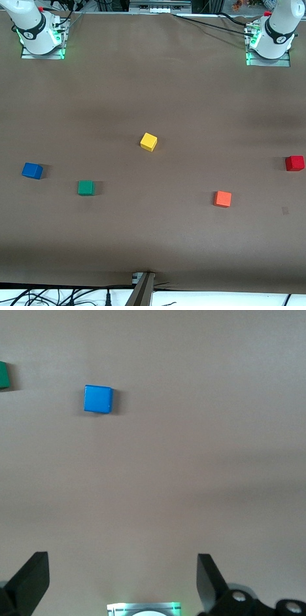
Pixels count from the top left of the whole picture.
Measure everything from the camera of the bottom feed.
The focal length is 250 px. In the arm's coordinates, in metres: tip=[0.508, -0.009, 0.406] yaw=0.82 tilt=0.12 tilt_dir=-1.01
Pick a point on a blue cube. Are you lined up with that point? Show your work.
Blue cube: at (98, 398)
Going straight down, the gripper lands at: (141, 451)
Error right in the picture: about -0.080 m
Error up in the picture: about 0.114 m
Picture right, in the arm's axes = (cos(yaw), sin(yaw)) = (cos(0.82), sin(0.82)) = (0.682, 0.731)
Picture up, in the arm's axes = (-sin(yaw), cos(yaw)) = (-0.731, 0.682)
Move = error right * picture right + error up * picture up = -0.080 * (0.682, 0.731) + 0.114 * (-0.731, 0.682) = (-0.138, 0.019) m
New position = tip + move = (0.508, -0.009) + (-0.138, 0.019) = (0.370, 0.010) m
Length of the move = sqrt((-0.138)^2 + 0.019^2) = 0.139 m
Lined up (within 0.02 m)? 0.139 >= 0.02, so no
